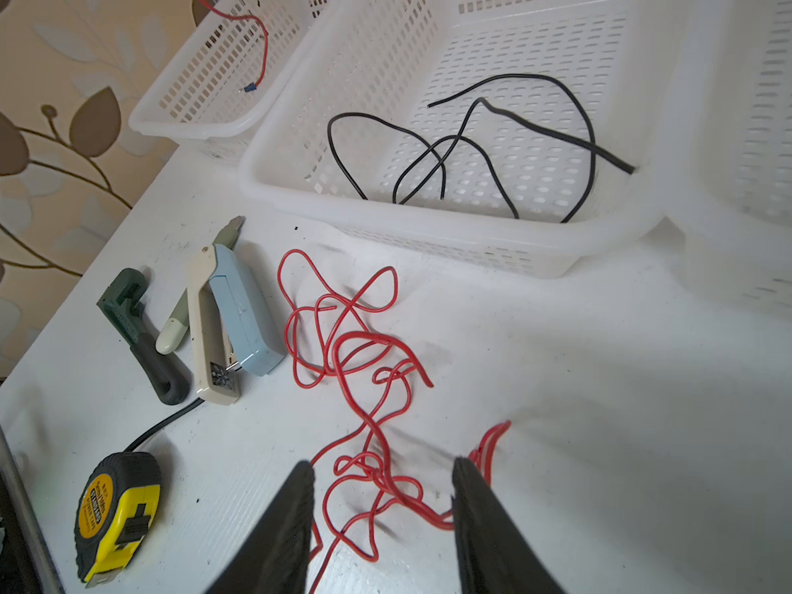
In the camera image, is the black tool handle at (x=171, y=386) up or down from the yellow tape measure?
up
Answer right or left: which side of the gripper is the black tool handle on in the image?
left
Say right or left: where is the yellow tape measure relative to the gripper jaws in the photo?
left
